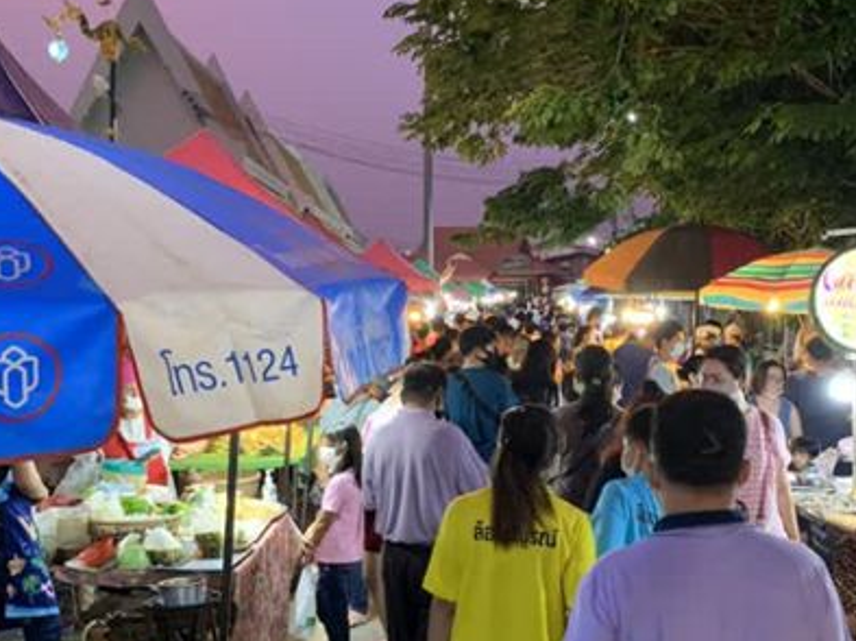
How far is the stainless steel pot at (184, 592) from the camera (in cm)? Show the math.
Opposite edges: (154, 594), (208, 589)
Actual size ~ 28.5 cm
Size in pixels = sqrt((208 - 154)**2 + (594 - 589)**2) = 54 px
Focal length ~ 1040 px
Distance from the camera = focal length * actual size / size in pixels = 1040 * 28.5 / 54 = 548.9 cm
